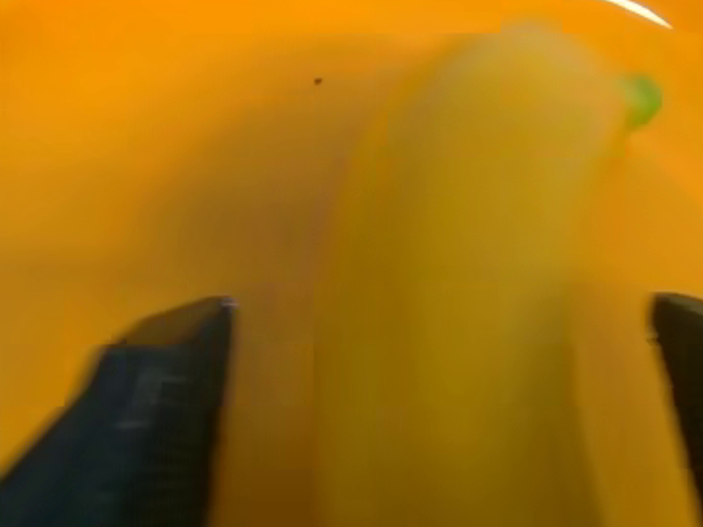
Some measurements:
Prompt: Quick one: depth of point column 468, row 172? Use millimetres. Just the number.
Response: 105

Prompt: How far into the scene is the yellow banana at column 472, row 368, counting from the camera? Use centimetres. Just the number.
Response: 9.1

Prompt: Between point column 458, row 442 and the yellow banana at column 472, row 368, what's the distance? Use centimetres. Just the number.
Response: 0.9

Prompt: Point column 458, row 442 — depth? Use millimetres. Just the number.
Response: 87

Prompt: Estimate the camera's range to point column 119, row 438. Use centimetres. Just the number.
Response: 6.7

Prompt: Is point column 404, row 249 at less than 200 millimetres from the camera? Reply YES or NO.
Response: YES

